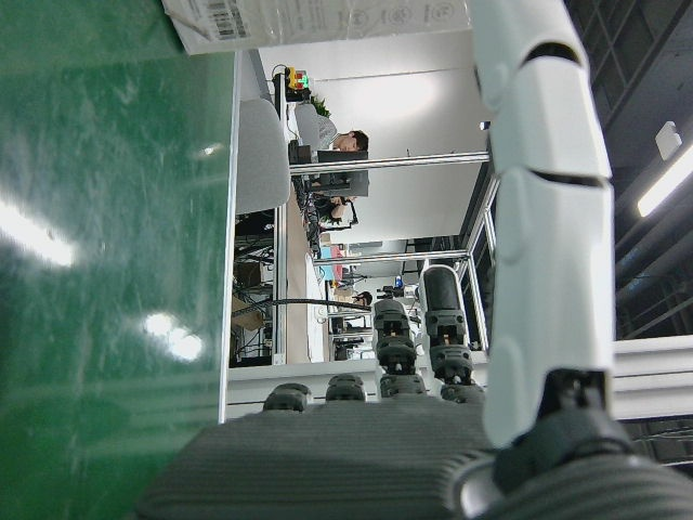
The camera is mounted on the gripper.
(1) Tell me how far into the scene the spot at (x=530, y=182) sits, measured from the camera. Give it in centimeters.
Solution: 7
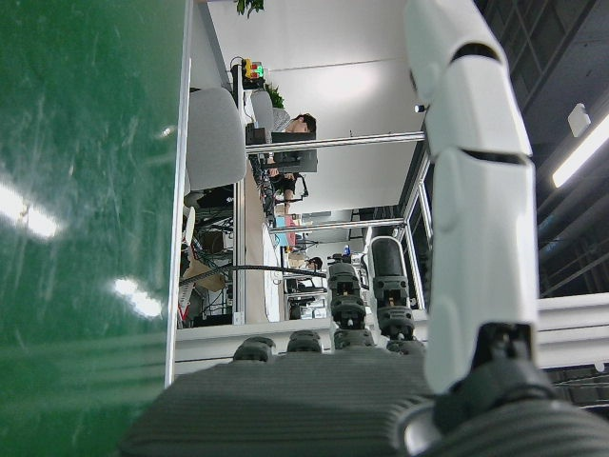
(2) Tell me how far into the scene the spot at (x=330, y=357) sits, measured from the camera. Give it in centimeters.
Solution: 9
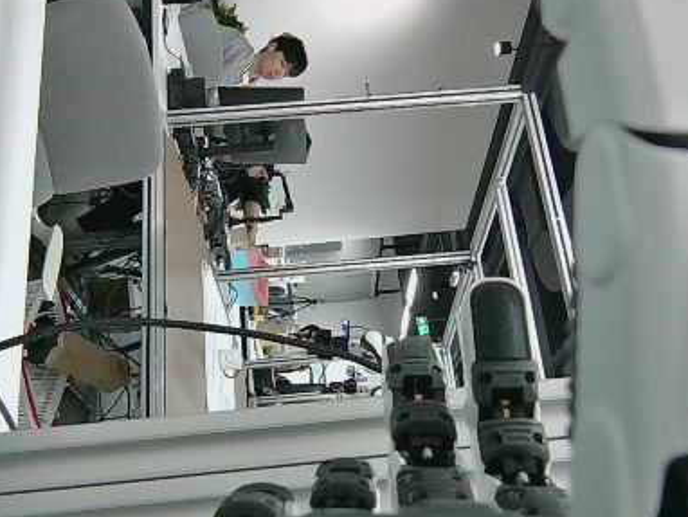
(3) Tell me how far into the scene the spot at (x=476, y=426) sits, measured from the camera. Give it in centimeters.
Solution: 22
